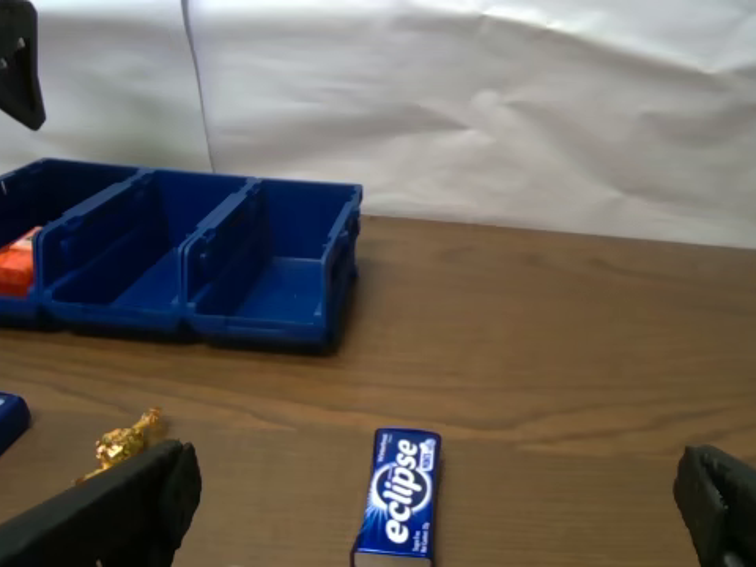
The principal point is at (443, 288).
Give the 3D coordinates of the gold candy relative to the camera origin, in centimeters, with the axis convention x right, y down, z forward. (-17.6, 8.5, 28.4)
